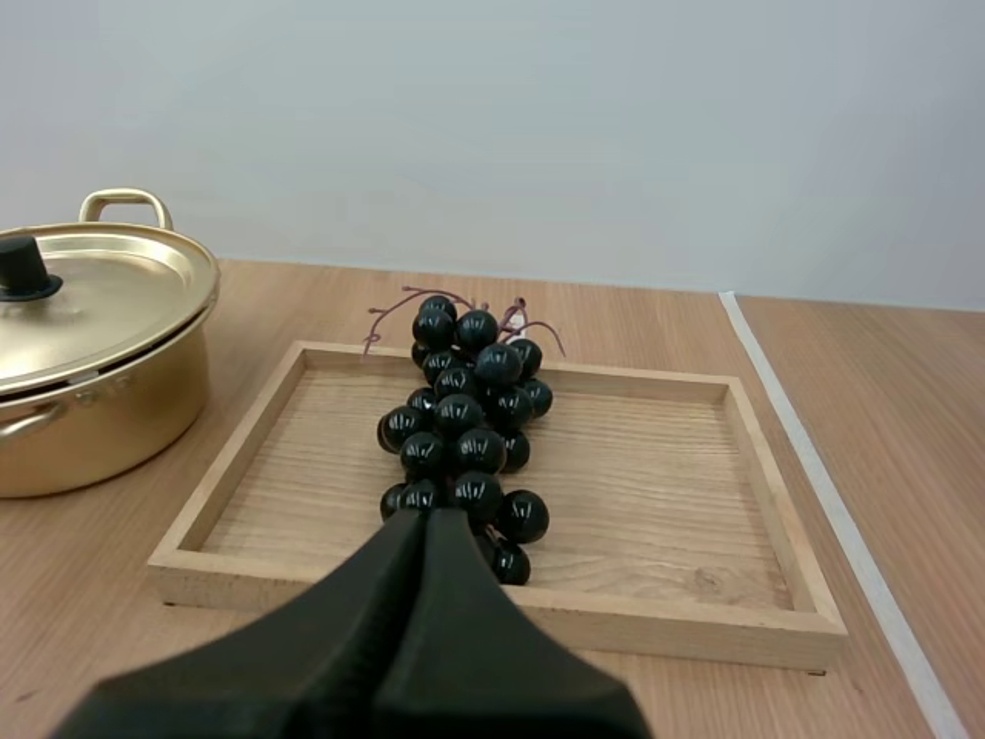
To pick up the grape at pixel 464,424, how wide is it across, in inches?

0.8 in.

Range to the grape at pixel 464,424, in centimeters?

25.1 cm.

